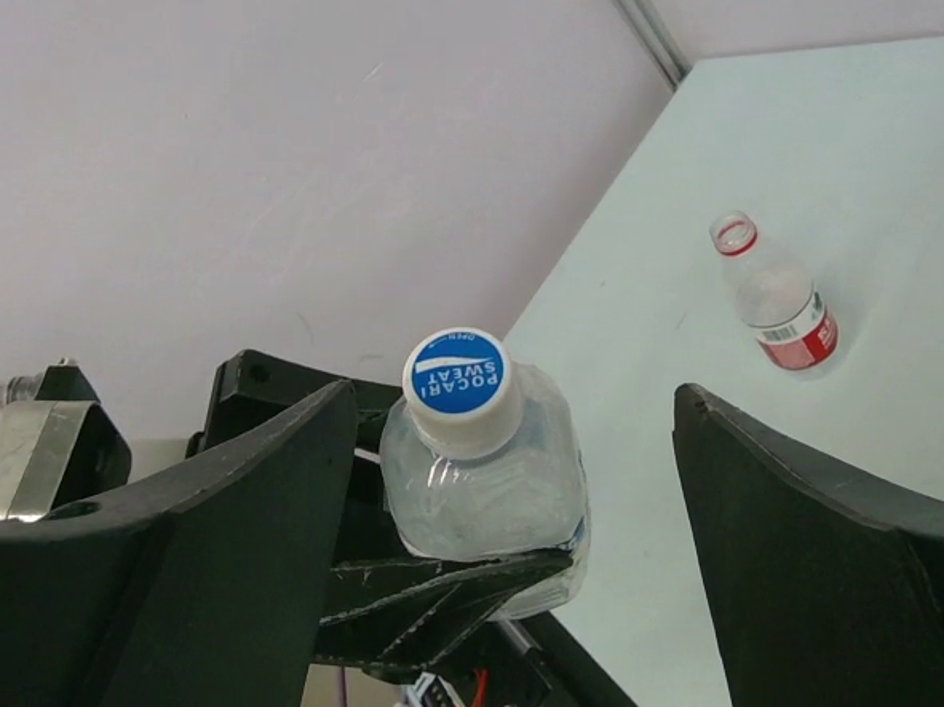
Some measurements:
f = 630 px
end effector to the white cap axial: 0.7cm
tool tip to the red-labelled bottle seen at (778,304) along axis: 23.0cm
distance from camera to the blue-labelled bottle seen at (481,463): 18.1cm
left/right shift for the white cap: left: 1.3cm
